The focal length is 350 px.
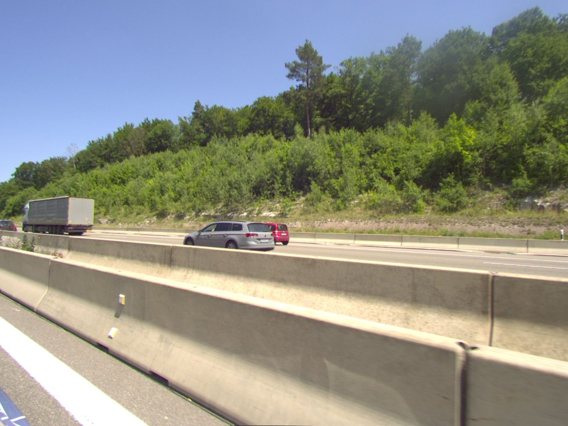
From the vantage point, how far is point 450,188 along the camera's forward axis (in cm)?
3065

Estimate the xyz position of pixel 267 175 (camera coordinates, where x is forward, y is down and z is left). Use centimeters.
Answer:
(4547, -465, 219)

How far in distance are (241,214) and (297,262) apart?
105 ft

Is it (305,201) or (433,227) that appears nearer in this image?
(433,227)

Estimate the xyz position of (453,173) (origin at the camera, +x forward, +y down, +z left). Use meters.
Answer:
(32.92, -3.50, -15.41)

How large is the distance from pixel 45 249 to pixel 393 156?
32968 millimetres

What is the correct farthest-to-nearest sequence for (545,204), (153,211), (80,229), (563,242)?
(153,211) > (80,229) > (545,204) > (563,242)

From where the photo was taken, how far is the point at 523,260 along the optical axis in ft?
55.4

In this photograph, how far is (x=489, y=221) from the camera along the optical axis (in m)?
26.3

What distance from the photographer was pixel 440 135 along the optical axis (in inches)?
1459

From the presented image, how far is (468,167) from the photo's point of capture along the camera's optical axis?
1216 inches

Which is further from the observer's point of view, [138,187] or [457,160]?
[138,187]

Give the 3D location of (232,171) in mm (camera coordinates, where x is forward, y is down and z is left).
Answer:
(53060, -6047, 7828)

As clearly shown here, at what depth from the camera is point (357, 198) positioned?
36.6 metres

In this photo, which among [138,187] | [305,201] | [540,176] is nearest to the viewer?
[540,176]

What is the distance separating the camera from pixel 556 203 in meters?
25.9

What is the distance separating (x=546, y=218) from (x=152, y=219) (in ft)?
164

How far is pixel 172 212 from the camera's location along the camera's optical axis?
5471cm

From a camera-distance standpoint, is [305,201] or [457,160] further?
[305,201]

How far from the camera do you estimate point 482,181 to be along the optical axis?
29.6 meters

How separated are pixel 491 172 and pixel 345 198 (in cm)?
1269

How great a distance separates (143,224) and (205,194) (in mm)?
14390

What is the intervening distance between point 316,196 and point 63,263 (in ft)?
97.4
